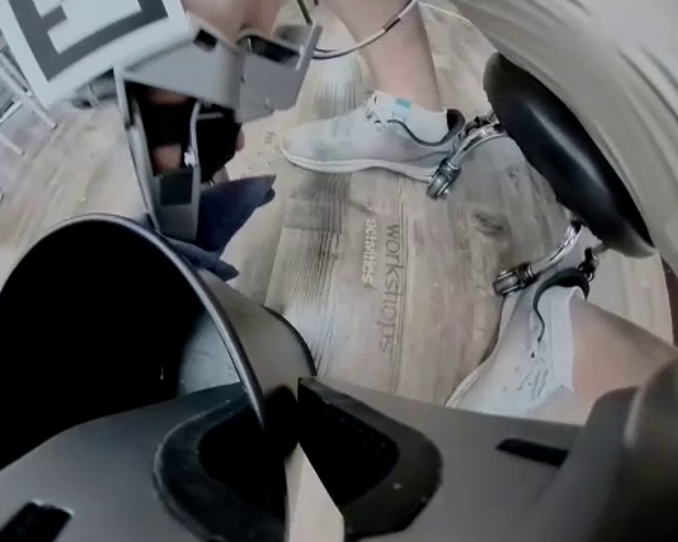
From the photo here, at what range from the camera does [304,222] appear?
35.2 centimetres

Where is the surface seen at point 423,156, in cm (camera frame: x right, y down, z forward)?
(13.8, -17.8, 33.7)

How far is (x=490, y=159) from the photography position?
0.420 meters

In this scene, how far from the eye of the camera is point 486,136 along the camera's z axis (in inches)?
10.92

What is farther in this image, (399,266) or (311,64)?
(311,64)

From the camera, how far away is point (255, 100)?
0.112 meters

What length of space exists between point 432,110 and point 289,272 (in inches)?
12.40

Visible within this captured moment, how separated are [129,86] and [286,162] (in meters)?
0.358

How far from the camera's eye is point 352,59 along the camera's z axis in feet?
1.681

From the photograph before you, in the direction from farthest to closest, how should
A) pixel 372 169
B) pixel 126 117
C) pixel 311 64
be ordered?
pixel 311 64
pixel 372 169
pixel 126 117

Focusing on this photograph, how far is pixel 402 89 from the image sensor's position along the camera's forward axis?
0.263 metres

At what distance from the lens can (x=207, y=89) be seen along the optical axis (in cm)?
7.1

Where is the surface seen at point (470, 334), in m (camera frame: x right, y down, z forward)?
(0.190, 0.090, 0.313)

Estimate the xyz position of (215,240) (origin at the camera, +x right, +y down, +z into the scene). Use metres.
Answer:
(-0.101, -0.025, 0.168)

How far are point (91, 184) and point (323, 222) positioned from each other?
634 millimetres

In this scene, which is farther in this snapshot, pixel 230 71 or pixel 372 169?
pixel 372 169

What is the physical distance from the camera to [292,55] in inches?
4.33

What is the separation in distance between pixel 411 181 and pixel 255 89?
0.332 metres

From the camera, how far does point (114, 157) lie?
387 millimetres

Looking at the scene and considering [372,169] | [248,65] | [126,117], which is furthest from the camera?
[372,169]

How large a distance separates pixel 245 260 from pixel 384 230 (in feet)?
0.720

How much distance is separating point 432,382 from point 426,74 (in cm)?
41.0

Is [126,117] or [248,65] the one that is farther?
[248,65]
